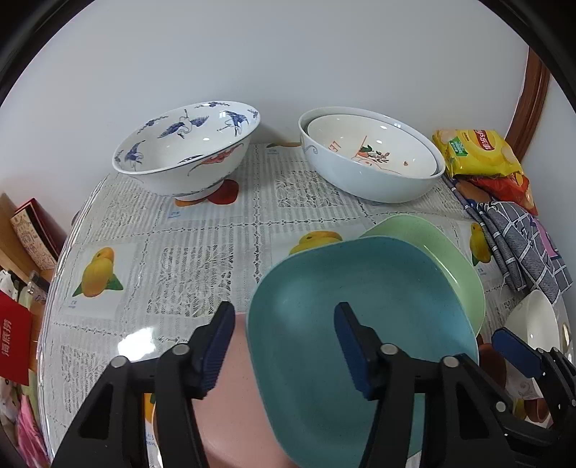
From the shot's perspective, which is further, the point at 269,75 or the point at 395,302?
the point at 269,75

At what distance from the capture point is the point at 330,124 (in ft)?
0.94

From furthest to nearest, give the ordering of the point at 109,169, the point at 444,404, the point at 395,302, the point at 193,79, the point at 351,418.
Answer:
the point at 109,169 > the point at 193,79 > the point at 395,302 > the point at 351,418 > the point at 444,404

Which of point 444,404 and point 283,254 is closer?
point 444,404

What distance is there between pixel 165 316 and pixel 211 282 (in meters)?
0.05

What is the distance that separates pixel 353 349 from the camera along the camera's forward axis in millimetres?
81

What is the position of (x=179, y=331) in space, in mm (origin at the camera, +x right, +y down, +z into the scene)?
(-87, 67, 161)

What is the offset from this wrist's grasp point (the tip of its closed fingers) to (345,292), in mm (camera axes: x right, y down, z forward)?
(41, -7, 13)

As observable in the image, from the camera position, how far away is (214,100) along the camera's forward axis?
27.1cm

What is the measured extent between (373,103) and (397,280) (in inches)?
12.71

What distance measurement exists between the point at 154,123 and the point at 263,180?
18.5cm

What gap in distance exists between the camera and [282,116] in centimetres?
30.9

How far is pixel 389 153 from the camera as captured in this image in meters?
0.30

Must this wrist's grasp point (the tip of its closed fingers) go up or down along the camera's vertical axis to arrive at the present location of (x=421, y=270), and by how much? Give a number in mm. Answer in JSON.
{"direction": "up", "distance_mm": 21}

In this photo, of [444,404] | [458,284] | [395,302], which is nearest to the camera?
[444,404]

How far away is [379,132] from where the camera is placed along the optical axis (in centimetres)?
29.3

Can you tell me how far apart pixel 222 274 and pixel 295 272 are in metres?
0.08

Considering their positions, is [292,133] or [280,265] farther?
[292,133]

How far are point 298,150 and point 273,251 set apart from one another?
198mm

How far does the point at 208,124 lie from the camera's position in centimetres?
27.3

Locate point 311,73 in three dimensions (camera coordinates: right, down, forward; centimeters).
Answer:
(4.1, -26.8, 25.6)

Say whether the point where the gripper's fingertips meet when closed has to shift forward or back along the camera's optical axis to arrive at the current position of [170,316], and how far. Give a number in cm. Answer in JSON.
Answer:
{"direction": "forward", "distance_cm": 3.8}

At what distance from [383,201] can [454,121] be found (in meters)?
0.35

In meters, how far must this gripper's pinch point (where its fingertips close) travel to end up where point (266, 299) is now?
0.01

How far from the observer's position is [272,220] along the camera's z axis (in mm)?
233

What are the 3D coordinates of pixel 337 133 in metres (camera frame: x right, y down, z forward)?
(0.080, -0.179, 0.297)

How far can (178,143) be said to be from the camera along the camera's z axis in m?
0.27
